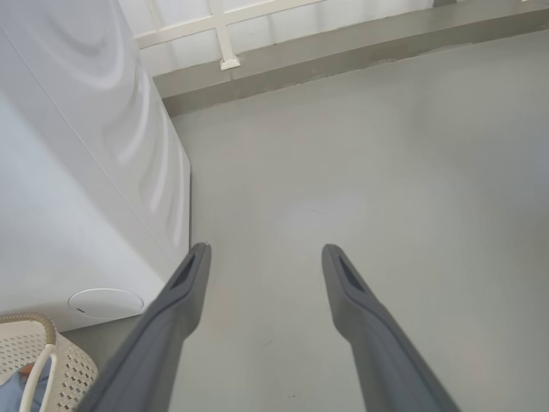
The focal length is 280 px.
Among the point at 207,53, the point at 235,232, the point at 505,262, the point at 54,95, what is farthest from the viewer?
the point at 207,53

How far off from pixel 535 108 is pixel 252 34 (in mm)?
897

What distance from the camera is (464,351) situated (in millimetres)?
366

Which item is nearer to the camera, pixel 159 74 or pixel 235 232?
pixel 235 232

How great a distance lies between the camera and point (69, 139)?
0.263m

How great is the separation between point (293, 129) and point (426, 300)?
1.758 feet

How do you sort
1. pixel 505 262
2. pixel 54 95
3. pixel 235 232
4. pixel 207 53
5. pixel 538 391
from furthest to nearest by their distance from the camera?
pixel 207 53 → pixel 235 232 → pixel 505 262 → pixel 538 391 → pixel 54 95

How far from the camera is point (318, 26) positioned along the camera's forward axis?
1081 millimetres

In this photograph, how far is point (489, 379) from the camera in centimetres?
34.2

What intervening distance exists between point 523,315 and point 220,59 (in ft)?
3.632

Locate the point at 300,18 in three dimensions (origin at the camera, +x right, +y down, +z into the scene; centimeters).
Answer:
(9.9, -70.9, 105.1)

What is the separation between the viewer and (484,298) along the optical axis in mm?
406

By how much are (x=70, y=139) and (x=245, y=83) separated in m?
0.762

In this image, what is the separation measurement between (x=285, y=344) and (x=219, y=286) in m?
0.149

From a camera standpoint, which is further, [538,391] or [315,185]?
[315,185]

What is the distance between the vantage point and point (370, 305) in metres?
0.076

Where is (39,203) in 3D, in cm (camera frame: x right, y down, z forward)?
(-23.6, -0.2, 26.4)

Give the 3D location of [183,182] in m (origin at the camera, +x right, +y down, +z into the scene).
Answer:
(-0.206, -0.052, 0.627)

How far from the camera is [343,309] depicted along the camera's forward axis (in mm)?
81

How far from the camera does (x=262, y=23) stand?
1031mm

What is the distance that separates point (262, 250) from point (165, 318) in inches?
18.17

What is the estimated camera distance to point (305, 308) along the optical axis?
439 millimetres

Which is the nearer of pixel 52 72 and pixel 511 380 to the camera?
pixel 52 72
